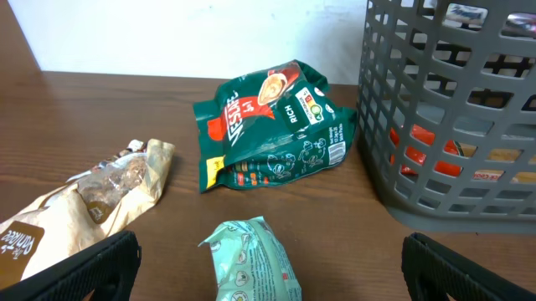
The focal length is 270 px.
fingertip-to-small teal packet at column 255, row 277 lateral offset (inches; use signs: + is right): -0.4
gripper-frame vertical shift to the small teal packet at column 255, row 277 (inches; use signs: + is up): -4.0
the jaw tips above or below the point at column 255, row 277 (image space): above
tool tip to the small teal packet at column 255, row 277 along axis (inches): 2.7
